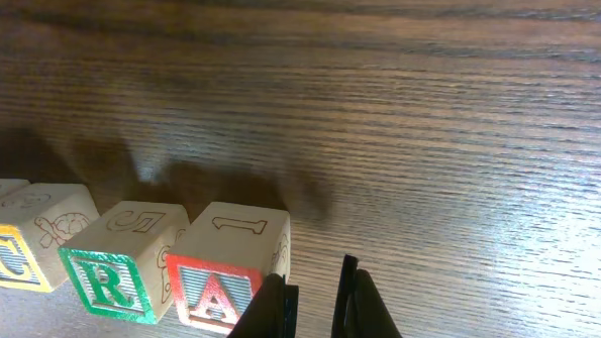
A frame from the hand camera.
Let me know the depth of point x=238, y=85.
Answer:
Estimated at 9.9 cm.
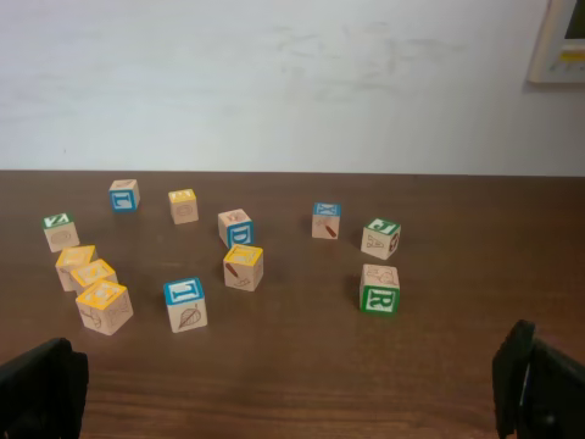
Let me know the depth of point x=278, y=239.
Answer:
Estimated at 46.2 cm.
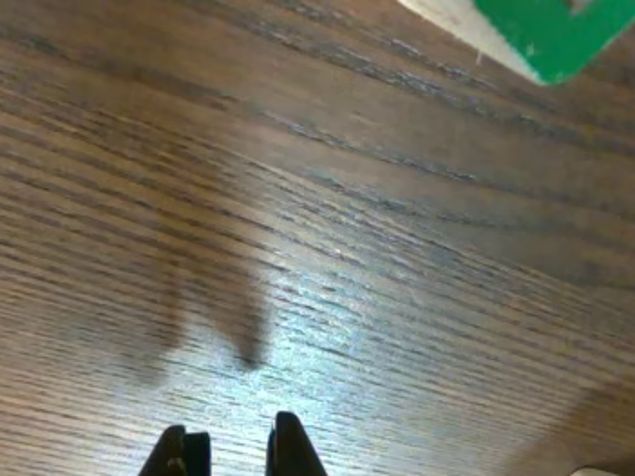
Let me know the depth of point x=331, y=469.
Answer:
Estimated at 12.4 cm.
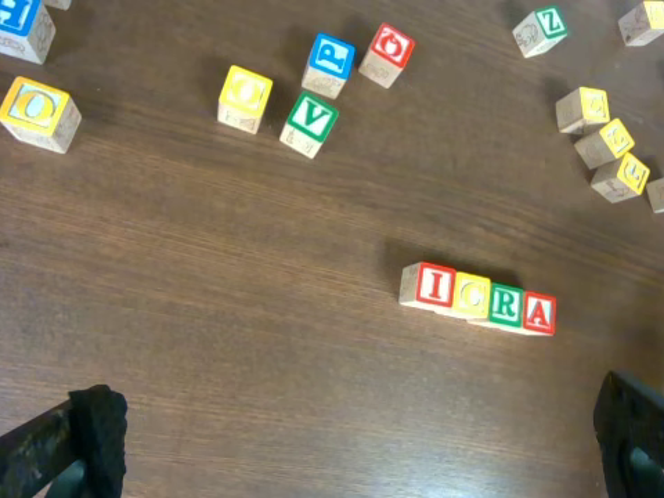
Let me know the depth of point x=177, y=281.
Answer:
Estimated at 30.6 cm.
